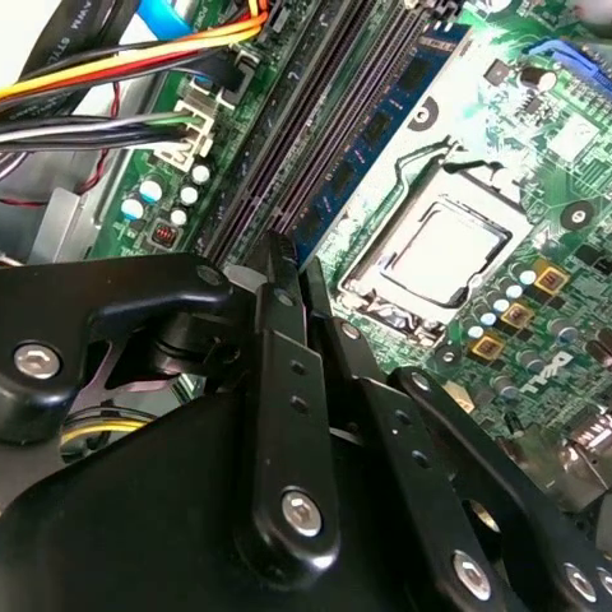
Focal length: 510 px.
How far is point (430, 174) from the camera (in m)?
0.18
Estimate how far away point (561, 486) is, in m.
0.21
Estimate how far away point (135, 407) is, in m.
0.25
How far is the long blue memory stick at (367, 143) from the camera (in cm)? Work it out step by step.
Real size ≈ 7.9 cm
Edges: (295, 245), (452, 25)
Apparent size = sqrt((452 - 295)^2 + (245 - 25)^2) = 270 px
Distance from the camera = focal length * real size / apparent size = 510 * 7.9 / 270 = 14.9 cm
